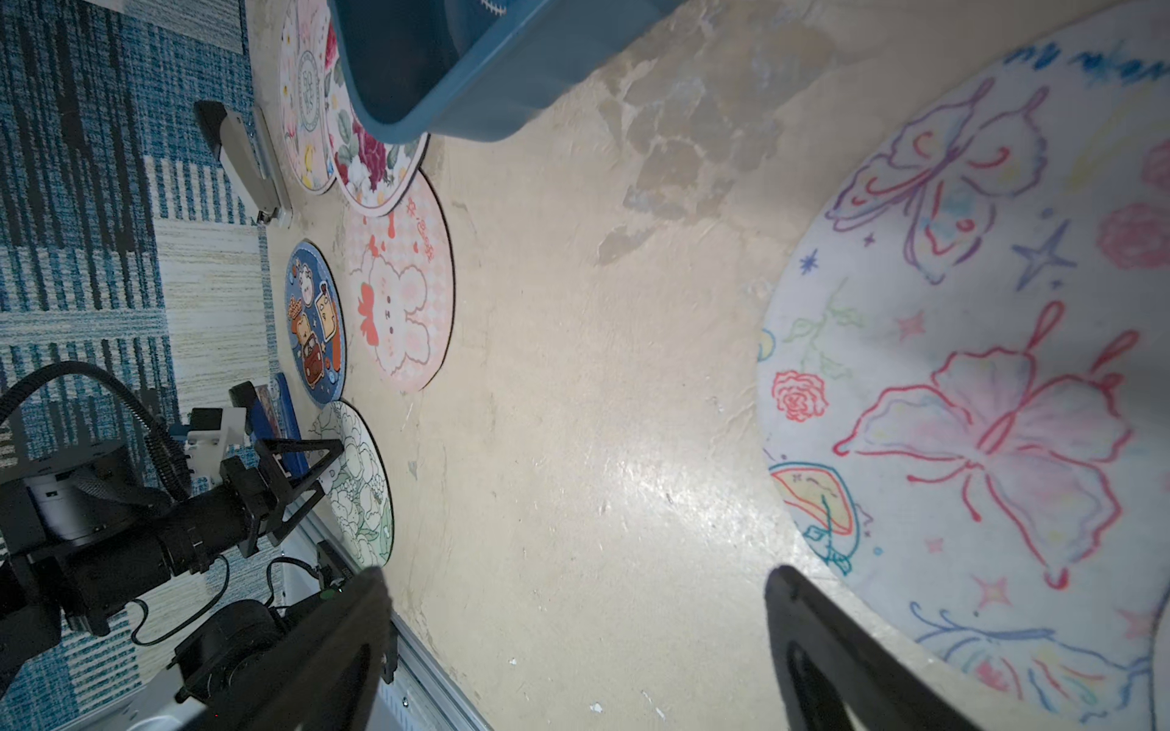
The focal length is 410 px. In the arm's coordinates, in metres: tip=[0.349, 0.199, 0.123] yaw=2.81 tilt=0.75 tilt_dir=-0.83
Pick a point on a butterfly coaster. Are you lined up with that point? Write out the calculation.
Butterfly coaster: at (982, 380)
Spot straight below the gripper: (740, 461)
Offset right in the picture ≈ 0.071 m
Offset up in the picture ≈ 0.042 m
Picture right, in the arm's axes = (cos(yaw), sin(yaw)) = (cos(2.81), sin(2.81)) = (-0.946, 0.326)
Picture up, in the arm's axes = (-sin(yaw), cos(yaw)) = (-0.326, -0.946)
Move = offset right × picture right + offset up × picture up = 0.071 × (-0.946, 0.326) + 0.042 × (-0.326, -0.946) = (-0.081, -0.017) m
Target = tip + move = (0.349, 0.199) + (-0.081, -0.017) = (0.268, 0.182) m
Distance to move = √((-0.081)² + (-0.017)²) = 0.083 m
Lined up (within 0.02 m)? 0.083 ≥ 0.02, so no
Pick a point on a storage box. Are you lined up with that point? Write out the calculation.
Storage box: at (481, 81)
Spot straight below the gripper: (740, 461)
Offset right in the picture ≈ -0.088 m
Offset up in the picture ≈ 0.144 m
Picture right, in the arm's axes = (cos(yaw), sin(yaw)) = (cos(2.81), sin(2.81)) = (-0.946, 0.326)
Picture up, in the arm's axes = (-sin(yaw), cos(yaw)) = (-0.326, -0.946)
Move = offset right × picture right + offset up × picture up = -0.088 × (-0.946, 0.326) + 0.144 × (-0.326, -0.946) = (0.036, -0.165) m
Target = tip + move = (0.349, 0.199) + (0.036, -0.165) = (0.385, 0.034) m
Distance to move = √(0.036² + (-0.165)²) = 0.169 m
Lined up (within 0.02 m)? 0.169 ≥ 0.02, so no
